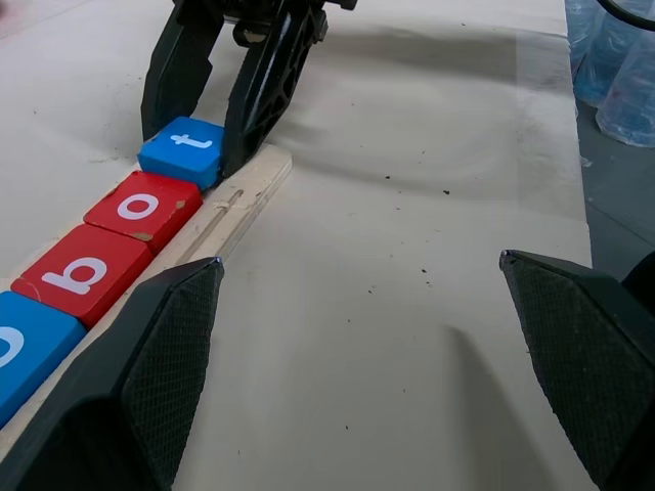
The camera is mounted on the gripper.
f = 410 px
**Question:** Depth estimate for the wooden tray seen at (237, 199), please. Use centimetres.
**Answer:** 15.6 cm.

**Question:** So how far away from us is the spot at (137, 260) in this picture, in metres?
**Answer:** 0.130 m.

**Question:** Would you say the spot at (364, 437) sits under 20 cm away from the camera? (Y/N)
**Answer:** Y.

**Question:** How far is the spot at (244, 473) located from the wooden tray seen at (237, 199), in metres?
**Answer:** 0.096 m.

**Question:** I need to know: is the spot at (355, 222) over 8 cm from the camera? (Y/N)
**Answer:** Y.

